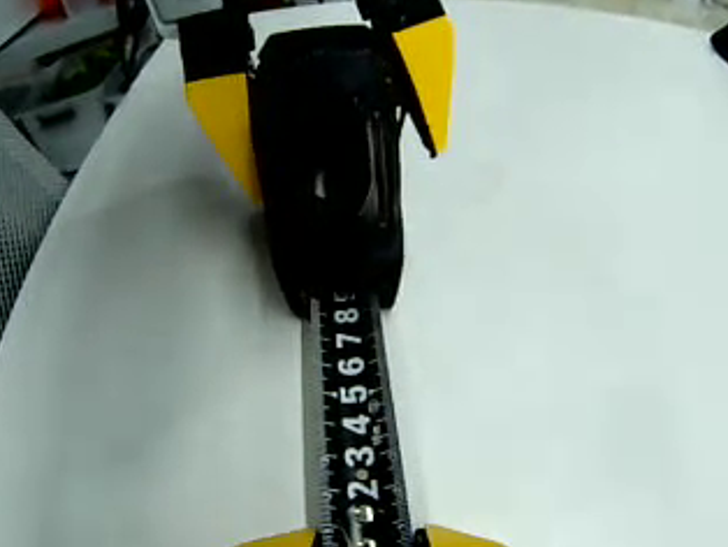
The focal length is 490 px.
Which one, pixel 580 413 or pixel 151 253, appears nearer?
pixel 580 413

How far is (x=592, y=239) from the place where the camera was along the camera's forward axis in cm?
19.6

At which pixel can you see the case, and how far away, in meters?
[335, 163], 0.151 meters

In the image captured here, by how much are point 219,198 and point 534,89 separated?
0.207 meters

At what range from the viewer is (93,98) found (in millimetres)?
1185

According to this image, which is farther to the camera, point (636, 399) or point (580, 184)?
point (580, 184)

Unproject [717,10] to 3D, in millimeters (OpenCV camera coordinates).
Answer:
(2852, -2174, 2798)

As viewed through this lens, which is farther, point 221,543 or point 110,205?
point 110,205

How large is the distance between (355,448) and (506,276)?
0.092 meters

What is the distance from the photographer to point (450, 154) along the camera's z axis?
23.9cm

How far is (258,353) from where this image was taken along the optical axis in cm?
16.8

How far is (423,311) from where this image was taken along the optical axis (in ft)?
0.578

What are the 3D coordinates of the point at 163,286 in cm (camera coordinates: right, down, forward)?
(-8.3, 0.5, 19.1)

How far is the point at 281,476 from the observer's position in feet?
0.452

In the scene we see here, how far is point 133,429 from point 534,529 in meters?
0.132

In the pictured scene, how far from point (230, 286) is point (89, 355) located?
0.210ft

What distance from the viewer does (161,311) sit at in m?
0.182

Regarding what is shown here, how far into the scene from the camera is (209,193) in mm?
233
